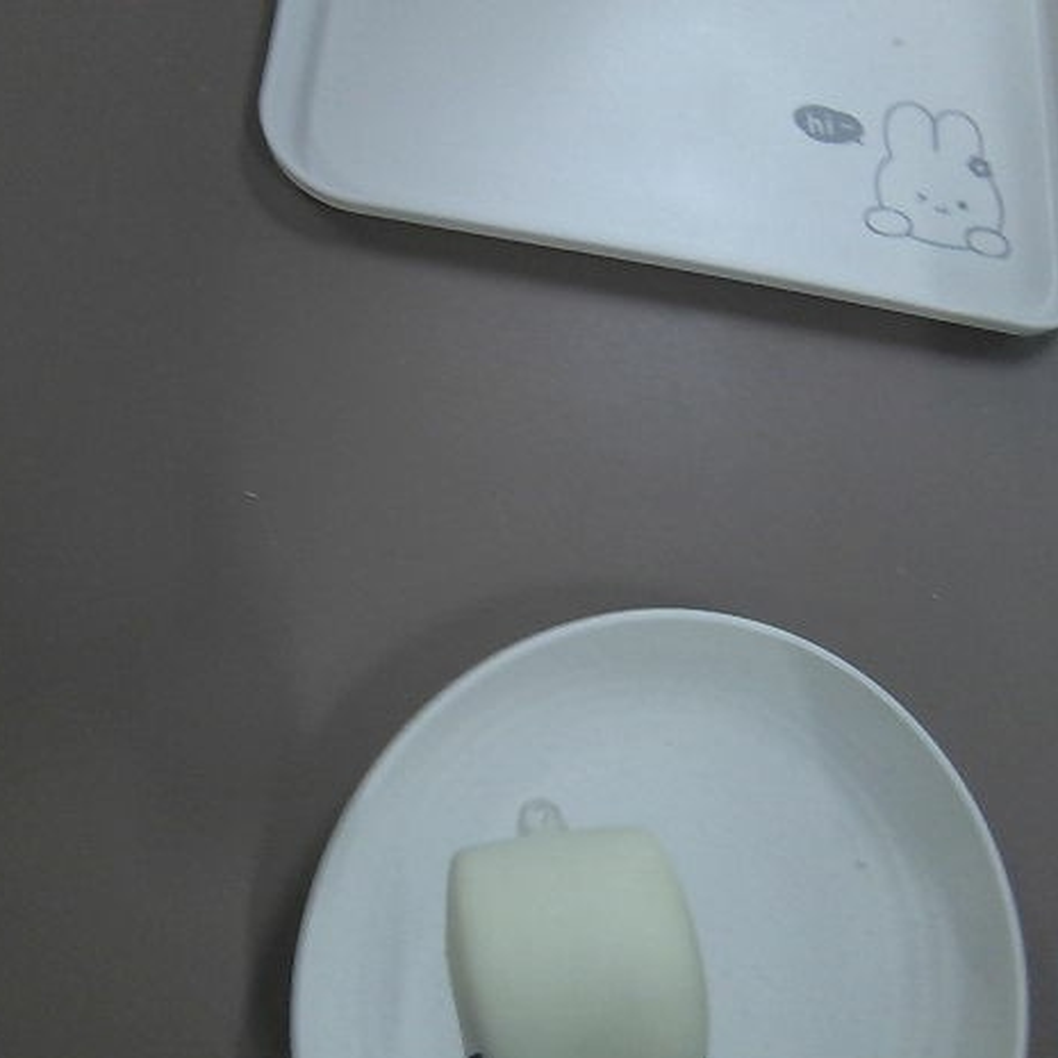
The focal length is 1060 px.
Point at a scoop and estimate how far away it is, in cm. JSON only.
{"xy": [576, 977], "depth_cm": 12.3}
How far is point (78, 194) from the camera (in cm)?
32.9
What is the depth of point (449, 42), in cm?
37.1
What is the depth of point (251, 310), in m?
0.33
